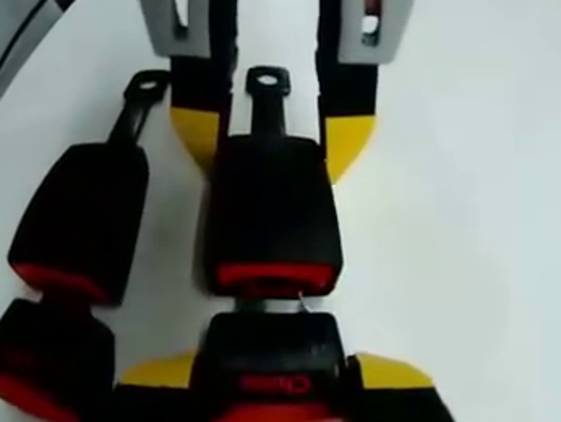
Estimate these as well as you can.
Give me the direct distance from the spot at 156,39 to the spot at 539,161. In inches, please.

10.4

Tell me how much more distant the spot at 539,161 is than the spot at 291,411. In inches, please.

4.4

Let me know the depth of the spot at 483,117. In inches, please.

8.7

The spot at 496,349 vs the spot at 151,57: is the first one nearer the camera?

Yes.

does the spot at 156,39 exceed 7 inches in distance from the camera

No.

